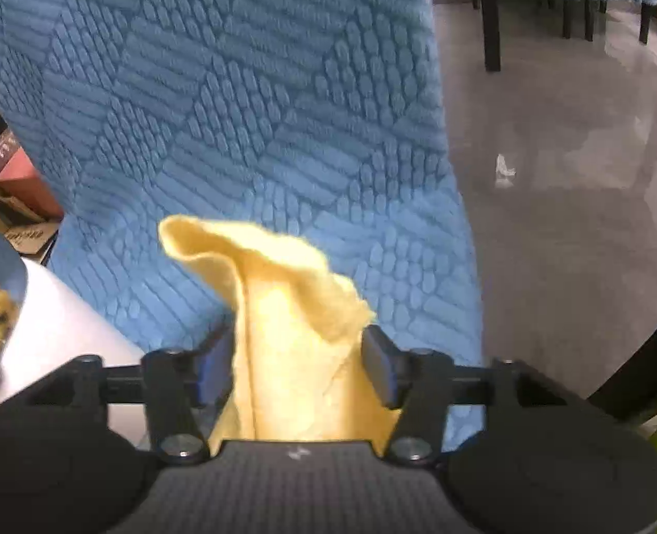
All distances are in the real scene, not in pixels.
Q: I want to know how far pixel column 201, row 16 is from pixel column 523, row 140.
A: 880 millimetres
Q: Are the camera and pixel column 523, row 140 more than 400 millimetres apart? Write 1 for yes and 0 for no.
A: 1
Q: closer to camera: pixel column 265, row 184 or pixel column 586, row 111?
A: pixel column 265, row 184
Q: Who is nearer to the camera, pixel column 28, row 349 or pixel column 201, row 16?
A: pixel column 28, row 349
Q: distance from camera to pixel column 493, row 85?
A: 982 millimetres
